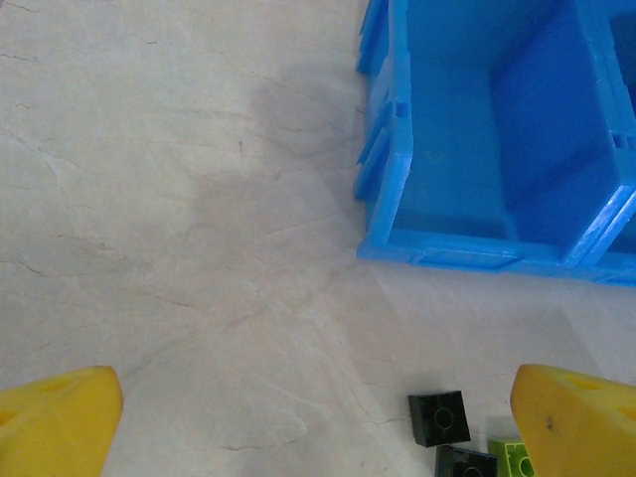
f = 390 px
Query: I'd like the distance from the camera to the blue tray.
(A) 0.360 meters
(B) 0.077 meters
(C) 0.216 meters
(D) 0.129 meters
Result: A
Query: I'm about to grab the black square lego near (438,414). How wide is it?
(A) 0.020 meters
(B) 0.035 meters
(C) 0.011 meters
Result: B
